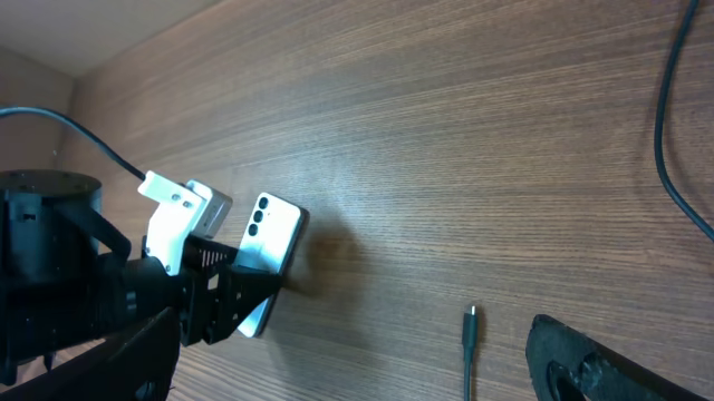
[request] Along the viewing direction, how far away is the phone seen at 276,233? A rough figure will do.
[reply] Roughly 38 centimetres
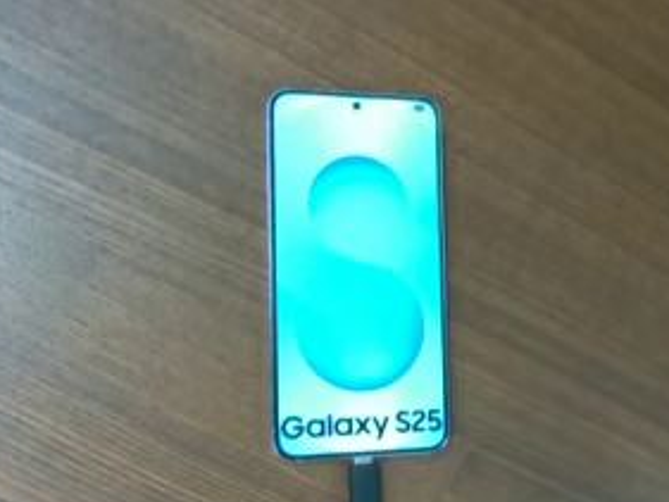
[request] Along the viewing direction, how far away is point 598,477? A rough figure will do.
[reply] Roughly 33 centimetres
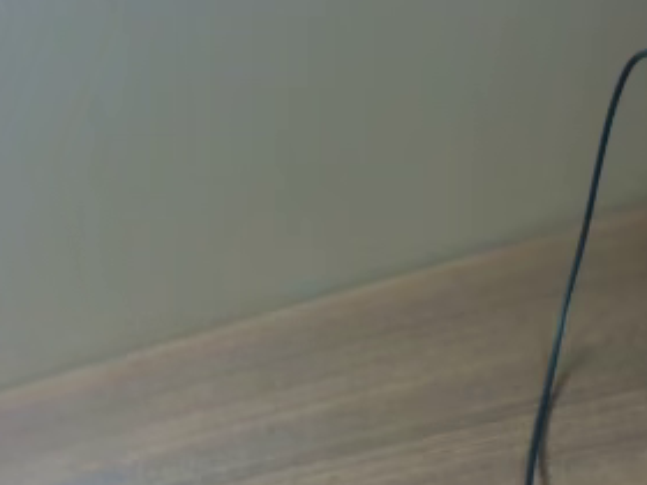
[request] Along the viewing direction, how far away is point 5,40? A rough figure will do.
[reply] Roughly 61 centimetres
